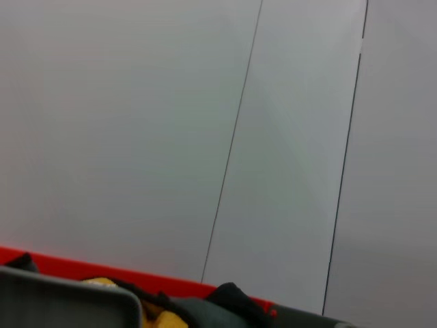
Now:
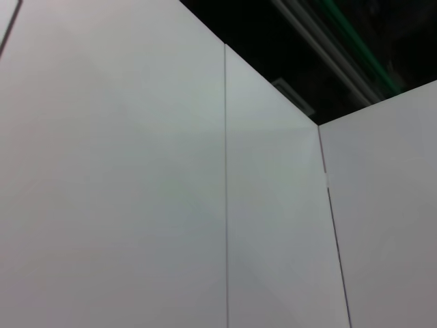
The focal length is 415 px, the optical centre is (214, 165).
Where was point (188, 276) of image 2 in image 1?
[206, 92]
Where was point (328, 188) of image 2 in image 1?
[360, 54]
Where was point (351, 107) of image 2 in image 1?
out of view
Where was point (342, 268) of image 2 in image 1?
[351, 130]
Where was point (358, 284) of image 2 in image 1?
[361, 146]
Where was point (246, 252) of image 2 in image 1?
[263, 88]
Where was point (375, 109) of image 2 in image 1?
out of view
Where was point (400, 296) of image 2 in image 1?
[396, 161]
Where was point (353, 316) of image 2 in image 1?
[348, 171]
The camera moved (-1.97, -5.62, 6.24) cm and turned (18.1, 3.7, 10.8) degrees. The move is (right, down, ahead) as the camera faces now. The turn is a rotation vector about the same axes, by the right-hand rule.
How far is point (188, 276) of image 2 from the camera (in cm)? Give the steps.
Match in image 1: (206, 92)
Lens distortion: small
Corrected for the turn = (206, 92) rotated by (-18.1, -3.7, -10.8) degrees = (178, 229)
Parallax in y = 229 − 276 = -47 px
Pixels from centre = 229 − 165 = 64 px
Depth = (focal length × move down − pixels from centre × move ahead) ÷ parallax = (415 × (-5.62) − 64 × 6.24) ÷ (-47) = (-2332.3 − 399.36) ÷ (-47) = -2731.66 ÷ (-47) = 58.1 cm
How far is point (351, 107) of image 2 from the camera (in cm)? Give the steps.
Match in image 1: out of view, so can't triangulate
Estimated depth ≈ 387.7 cm
